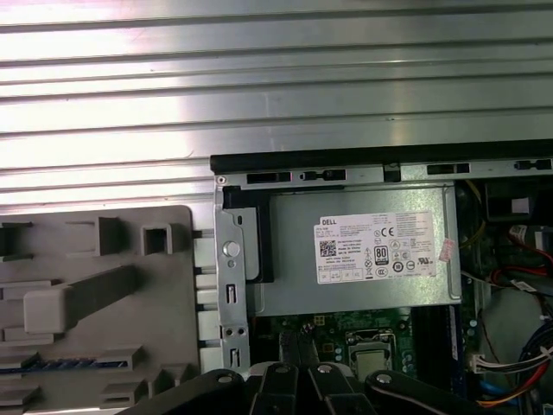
Is it the green motherboard at pixel x=346, y=323 or the grey power supply at pixel x=359, y=252 that's closer to the camera?
Answer: grey power supply
Is it the grey ridged fixture plate at pixel x=96, y=285 or the slatted metal table at pixel x=260, y=69 that's closer to the camera?
Answer: grey ridged fixture plate
Is it point x=403, y=150 or point x=132, y=228 that's closer to the camera?
Answer: point x=403, y=150
Can you tell if point x=142, y=62 is more than 93 cm away from the camera?
Answer: No
